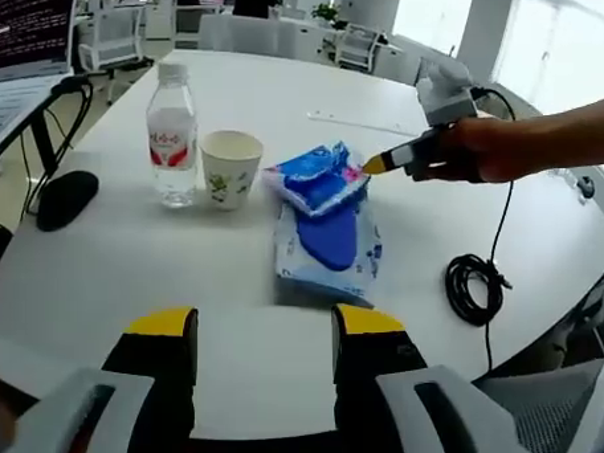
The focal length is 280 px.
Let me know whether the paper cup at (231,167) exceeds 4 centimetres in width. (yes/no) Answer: Yes.
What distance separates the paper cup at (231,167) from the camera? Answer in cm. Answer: About 29.8 centimetres.
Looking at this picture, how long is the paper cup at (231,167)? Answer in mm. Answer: That's around 97 millimetres.
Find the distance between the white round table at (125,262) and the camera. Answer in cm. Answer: The white round table at (125,262) sits about 26.1 centimetres away.
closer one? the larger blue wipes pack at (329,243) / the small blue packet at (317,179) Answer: The larger blue wipes pack, by the look of it.
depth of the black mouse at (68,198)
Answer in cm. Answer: Somewhere near 28.8 centimetres.
